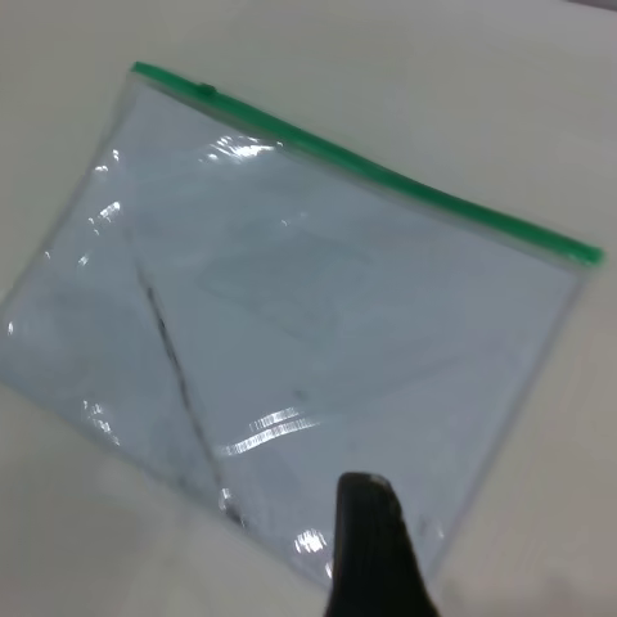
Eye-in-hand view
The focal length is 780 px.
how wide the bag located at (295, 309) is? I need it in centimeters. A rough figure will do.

about 29 centimeters

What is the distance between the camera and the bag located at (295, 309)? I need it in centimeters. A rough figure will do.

about 45 centimeters

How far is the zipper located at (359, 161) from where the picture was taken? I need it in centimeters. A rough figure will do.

about 47 centimeters

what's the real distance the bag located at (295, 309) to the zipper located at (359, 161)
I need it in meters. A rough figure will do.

about 0.10 meters

